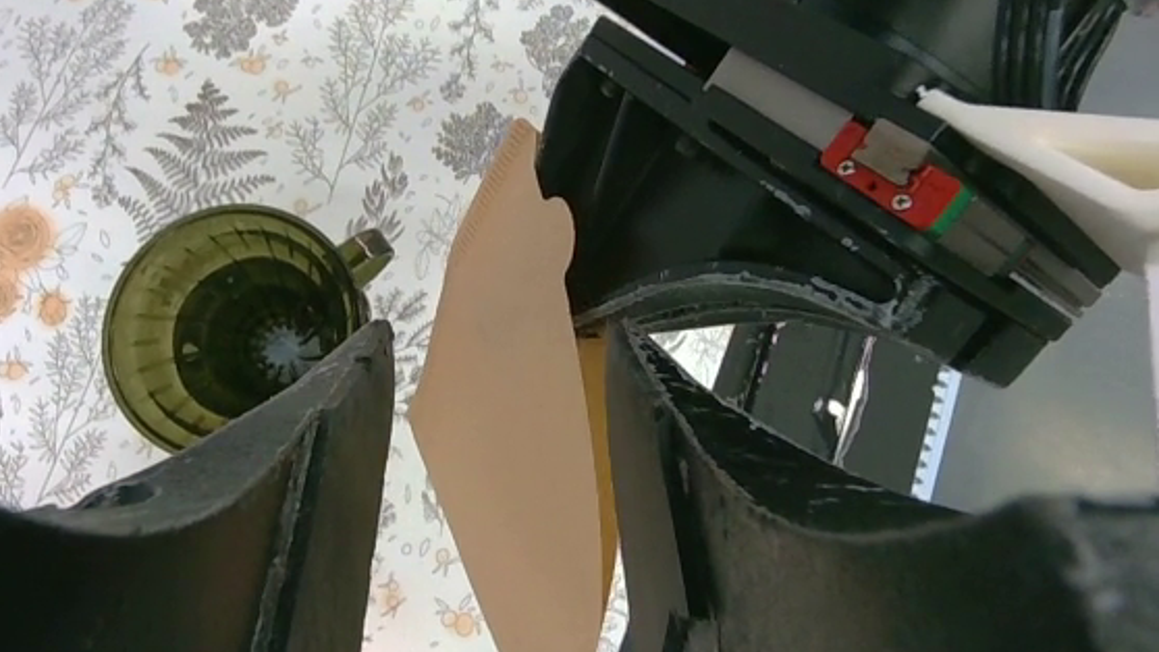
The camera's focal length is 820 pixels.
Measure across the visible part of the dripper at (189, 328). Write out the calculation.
Physical size ~ 10.4 cm
Opposite edges: (107, 379), (330, 243)
Size in the image = sqrt((330 - 107)**2 + (379 - 243)**2) = 261 px
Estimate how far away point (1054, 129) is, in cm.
9.8
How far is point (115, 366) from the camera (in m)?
0.327
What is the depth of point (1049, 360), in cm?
54.7
